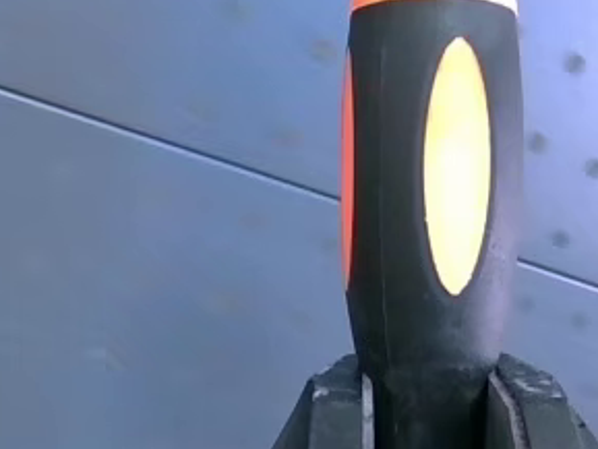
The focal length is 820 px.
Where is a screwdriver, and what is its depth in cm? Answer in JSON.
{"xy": [433, 79], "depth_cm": 10.6}
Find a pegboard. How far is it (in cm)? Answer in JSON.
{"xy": [23, 90], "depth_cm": 19.6}
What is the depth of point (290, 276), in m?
0.242
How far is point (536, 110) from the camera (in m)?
0.247
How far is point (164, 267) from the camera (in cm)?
22.7
